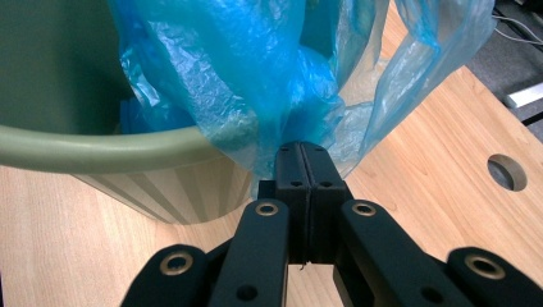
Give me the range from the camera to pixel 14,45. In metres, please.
0.171 m.
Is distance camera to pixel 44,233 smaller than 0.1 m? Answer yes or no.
No.
